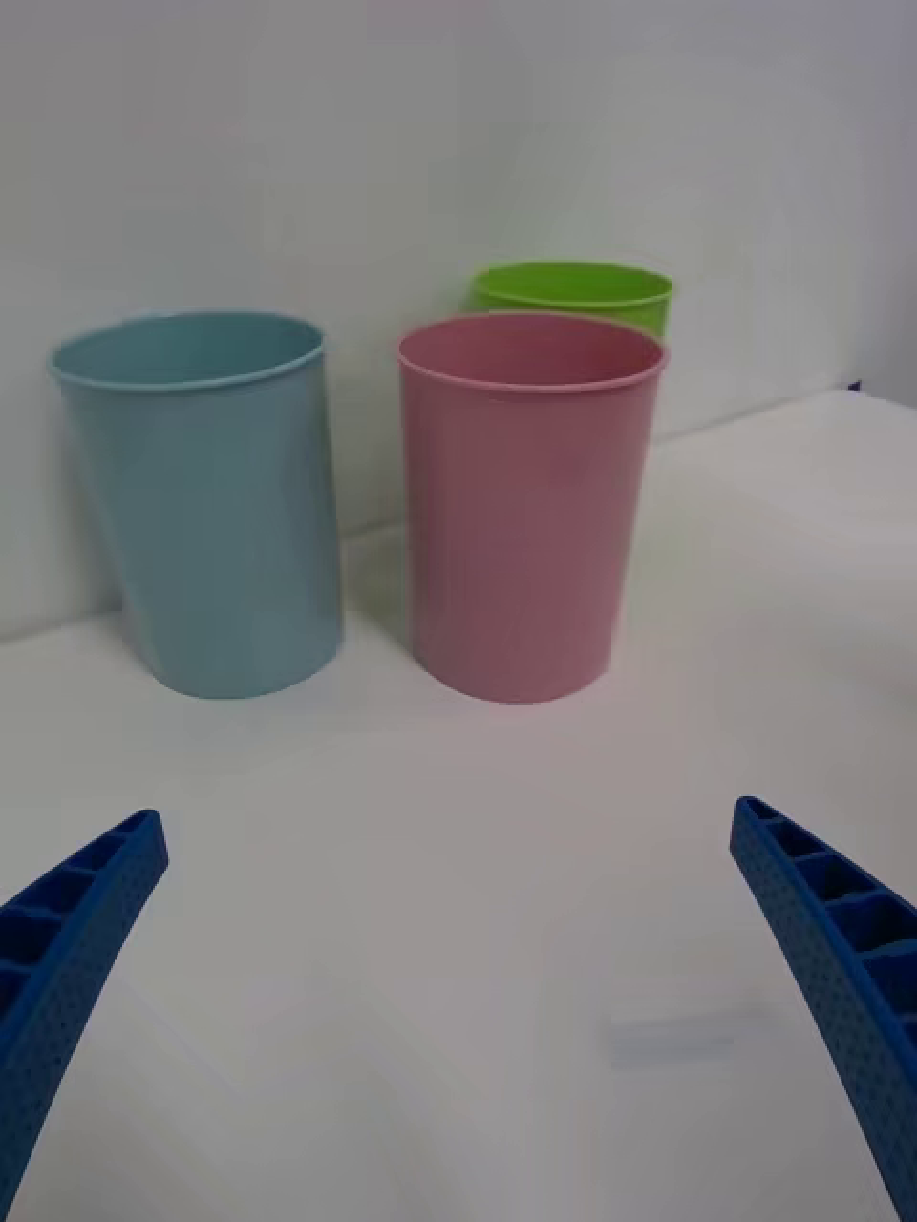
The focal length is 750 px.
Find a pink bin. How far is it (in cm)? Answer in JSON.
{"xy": [524, 468], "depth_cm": 41.4}
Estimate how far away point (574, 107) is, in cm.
62.4
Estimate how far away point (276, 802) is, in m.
0.45
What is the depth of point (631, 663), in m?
0.56
